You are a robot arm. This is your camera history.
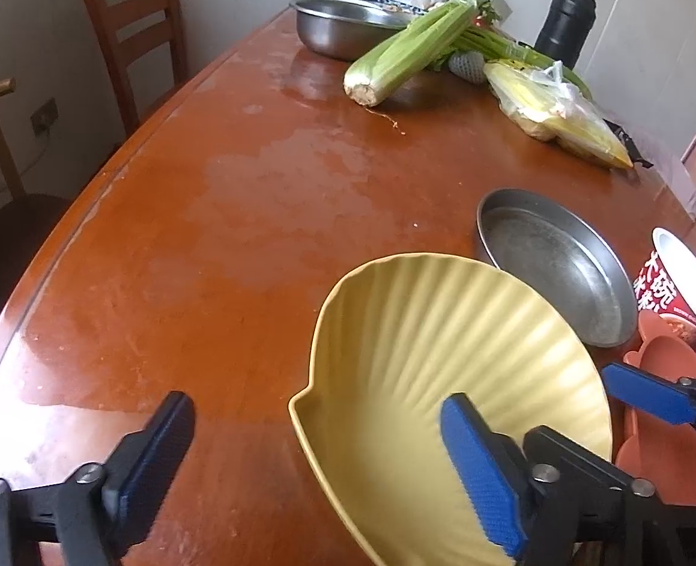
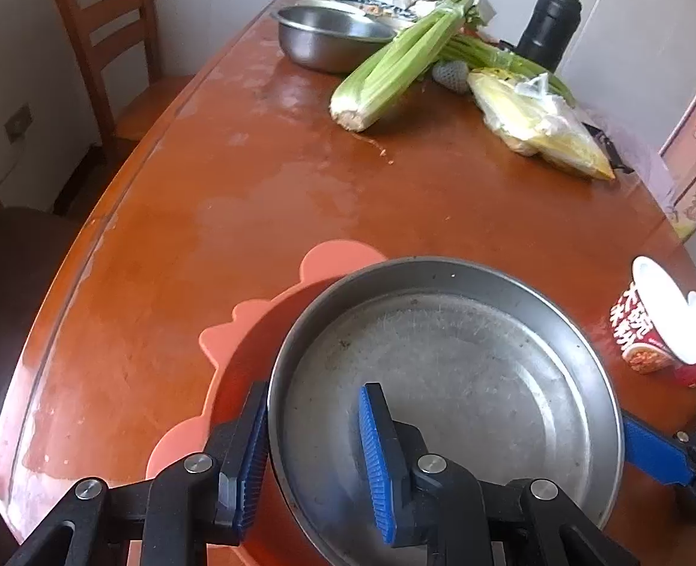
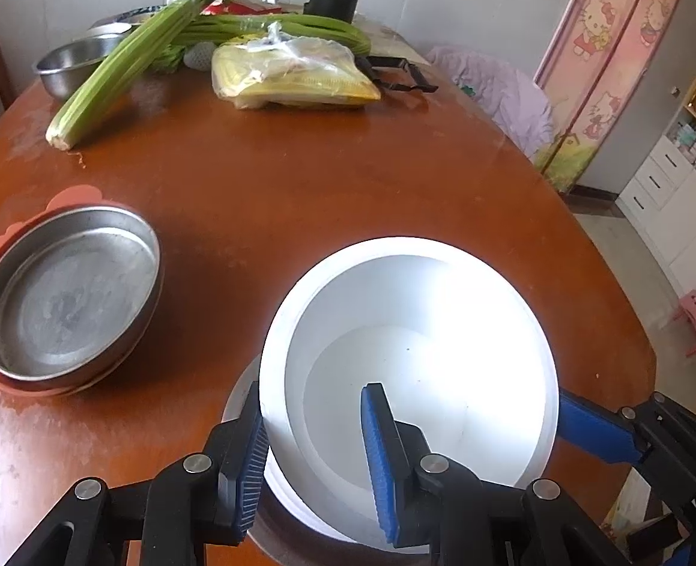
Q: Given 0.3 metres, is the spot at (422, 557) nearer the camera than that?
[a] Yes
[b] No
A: a
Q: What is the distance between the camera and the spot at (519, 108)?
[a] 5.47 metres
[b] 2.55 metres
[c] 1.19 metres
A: c
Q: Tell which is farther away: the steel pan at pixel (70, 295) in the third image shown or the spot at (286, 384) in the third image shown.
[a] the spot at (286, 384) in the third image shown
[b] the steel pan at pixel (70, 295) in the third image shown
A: b
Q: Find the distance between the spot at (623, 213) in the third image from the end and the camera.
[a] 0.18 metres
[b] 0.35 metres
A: b
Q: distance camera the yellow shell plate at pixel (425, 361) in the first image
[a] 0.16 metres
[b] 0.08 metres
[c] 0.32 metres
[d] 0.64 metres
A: a
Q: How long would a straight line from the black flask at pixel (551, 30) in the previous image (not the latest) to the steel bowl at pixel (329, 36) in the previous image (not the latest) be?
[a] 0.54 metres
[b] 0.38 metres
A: a
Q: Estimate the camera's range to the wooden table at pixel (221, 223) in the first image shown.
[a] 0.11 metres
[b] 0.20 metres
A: b
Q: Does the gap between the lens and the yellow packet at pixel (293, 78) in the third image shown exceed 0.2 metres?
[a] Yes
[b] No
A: a
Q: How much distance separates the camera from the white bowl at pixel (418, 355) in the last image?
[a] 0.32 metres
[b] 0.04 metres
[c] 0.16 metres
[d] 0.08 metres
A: c
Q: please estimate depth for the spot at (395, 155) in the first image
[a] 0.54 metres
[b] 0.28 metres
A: b
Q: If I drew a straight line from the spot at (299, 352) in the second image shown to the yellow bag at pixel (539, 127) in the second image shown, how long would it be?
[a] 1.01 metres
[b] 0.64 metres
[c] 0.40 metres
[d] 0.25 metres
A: c
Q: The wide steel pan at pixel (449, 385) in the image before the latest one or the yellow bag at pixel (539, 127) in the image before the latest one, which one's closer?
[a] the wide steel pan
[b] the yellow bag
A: a
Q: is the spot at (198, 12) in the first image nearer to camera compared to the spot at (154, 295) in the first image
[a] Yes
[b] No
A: b
